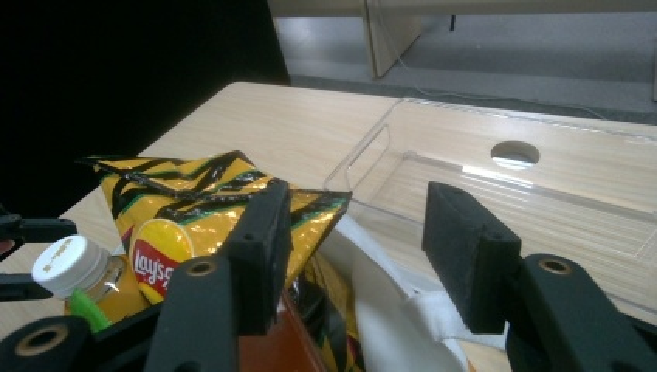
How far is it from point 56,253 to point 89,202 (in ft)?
1.286

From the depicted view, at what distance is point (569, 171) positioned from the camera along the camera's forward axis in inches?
13.67

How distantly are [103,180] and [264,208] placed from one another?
6.53 inches

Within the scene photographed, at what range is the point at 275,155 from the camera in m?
0.482

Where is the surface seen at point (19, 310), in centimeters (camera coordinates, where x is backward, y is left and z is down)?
(-38.8, 35.8, 14.4)

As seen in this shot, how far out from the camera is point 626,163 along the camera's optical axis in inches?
13.28

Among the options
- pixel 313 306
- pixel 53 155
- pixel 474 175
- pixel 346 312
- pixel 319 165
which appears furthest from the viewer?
pixel 53 155

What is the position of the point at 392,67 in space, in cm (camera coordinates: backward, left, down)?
(-185.2, -35.5, -65.6)

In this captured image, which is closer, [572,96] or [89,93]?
[89,93]

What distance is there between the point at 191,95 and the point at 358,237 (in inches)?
56.19

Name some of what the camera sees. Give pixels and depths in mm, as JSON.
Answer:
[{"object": "chips bag", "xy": [186, 210], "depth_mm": 175}]

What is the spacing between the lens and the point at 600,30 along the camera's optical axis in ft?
5.530

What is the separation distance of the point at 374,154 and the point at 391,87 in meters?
1.383

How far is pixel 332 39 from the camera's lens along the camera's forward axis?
227.8 centimetres

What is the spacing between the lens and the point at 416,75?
175.4 centimetres

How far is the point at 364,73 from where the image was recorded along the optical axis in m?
1.860

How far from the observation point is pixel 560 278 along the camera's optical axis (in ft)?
0.201

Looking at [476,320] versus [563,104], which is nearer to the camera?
[476,320]
